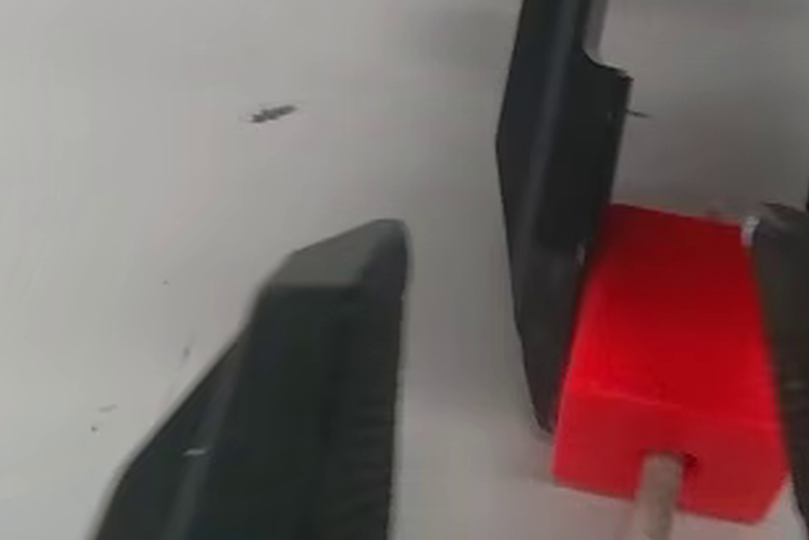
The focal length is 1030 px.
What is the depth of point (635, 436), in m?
0.126
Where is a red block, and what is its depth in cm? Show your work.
Pixel: (674, 356)
Edges: (669, 455), (712, 219)
Apparent span = sqrt((712 - 669)**2 + (455 - 219)**2) = 240 px
Actual span ~ 3.1 cm
Depth = focal length * actual span / apparent span = 1030 * 3.1 / 240 = 13.3 cm
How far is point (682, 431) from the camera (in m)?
0.123
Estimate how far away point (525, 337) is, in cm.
13.8
